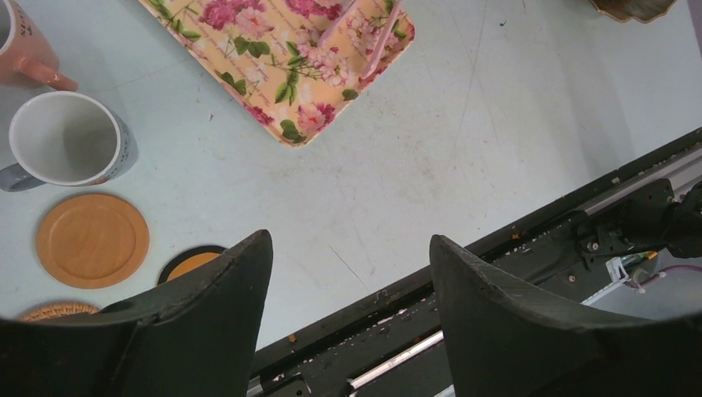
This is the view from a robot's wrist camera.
To tow the wooden coaster at x=93, y=229 closer to the centre of the photo, which side of it should the rope be tied to, left or right?
Right.
Hit the mug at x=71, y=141 from its left side, as seen in the image: would it move toward the picture's middle?
Yes.
To tow the wooden coaster at x=93, y=229 toward the nearer side edge of the picture, do you pull it left?
Yes.
With the camera turning rightward, would whatever is at the centre of the current view leave the shot earlier or later than the mug?
Later.
